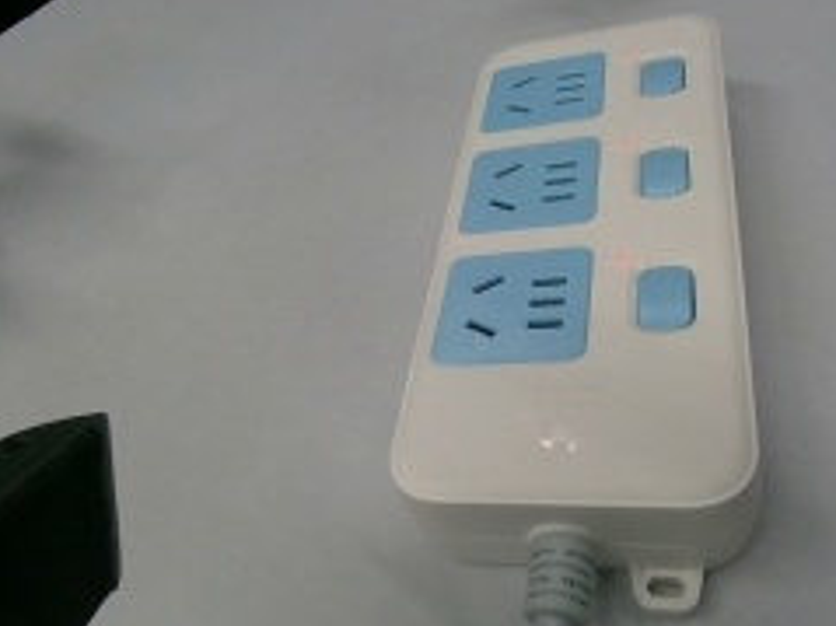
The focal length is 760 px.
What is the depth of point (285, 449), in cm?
20.8
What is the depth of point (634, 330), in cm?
15.8
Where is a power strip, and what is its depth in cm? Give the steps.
Position in the image: (578, 292)
Endpoints: (424, 314), (743, 314)
Apparent span = 743 - 424 = 319 px
Real span ≈ 6.9 cm
Distance = focal length * real span / apparent span = 760 * 6.9 / 319 = 16.4 cm
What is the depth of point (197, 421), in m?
0.226
